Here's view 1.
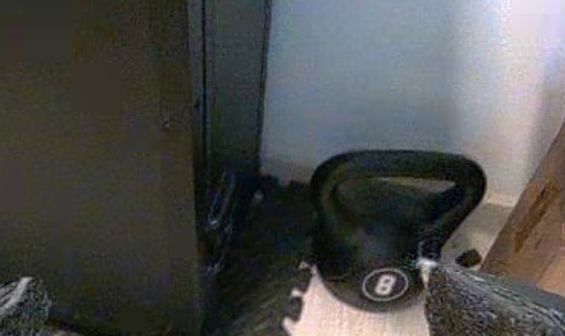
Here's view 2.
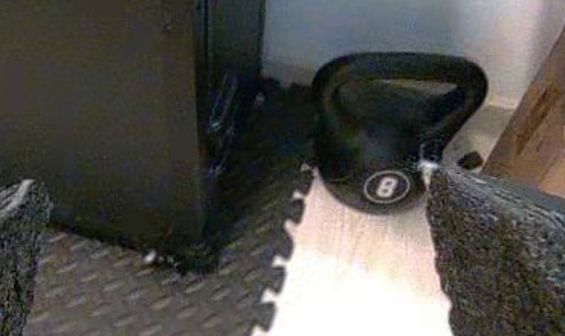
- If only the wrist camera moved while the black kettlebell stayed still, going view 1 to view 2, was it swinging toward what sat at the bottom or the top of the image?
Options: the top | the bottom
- the bottom
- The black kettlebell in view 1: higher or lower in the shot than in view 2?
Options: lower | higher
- lower
